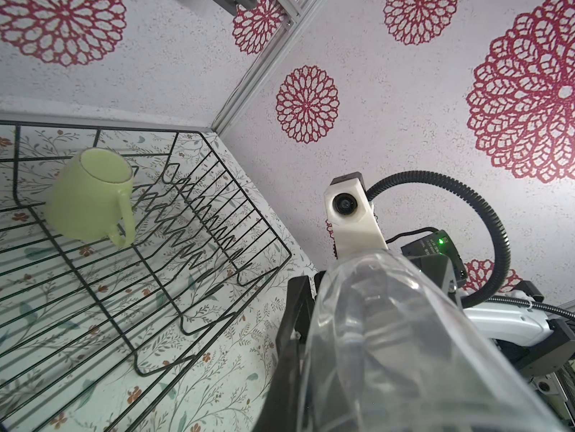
If this photo were rotated 180 degrees, would the dish rack @ <87, 308> end up right of centre?
A. no
B. yes
B
If I push the lime-green mug from its left side, will it move away from the centre or toward the centre of the photo?
A. toward the centre
B. away from the centre
A
Where should a robot be, right or left of the lime-green mug, to pull it away from the side edge of the picture it's nearest?
A. right
B. left
A
To centre the dish rack @ <87, 308> in the shot, which way should the camera pan, left or right?
A. right
B. left
B
